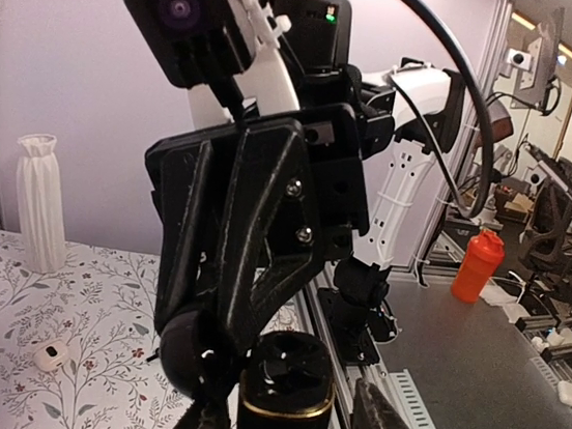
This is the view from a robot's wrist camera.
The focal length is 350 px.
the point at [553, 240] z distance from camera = 206.3 cm
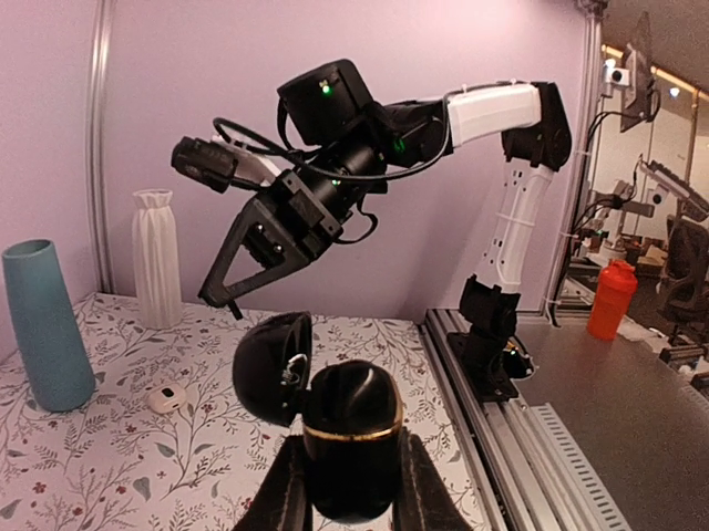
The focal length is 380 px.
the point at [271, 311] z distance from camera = 73.2 cm
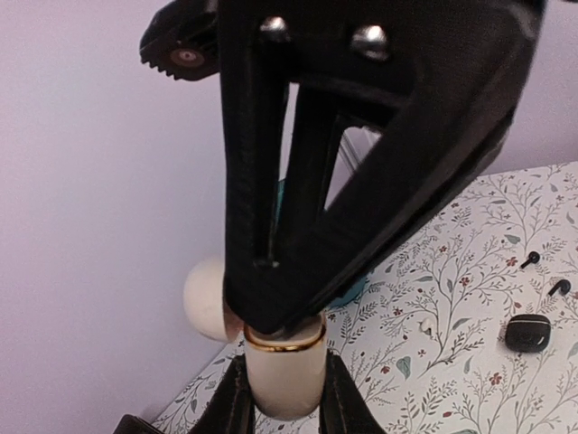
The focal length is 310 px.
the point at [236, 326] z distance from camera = 7.3 cm
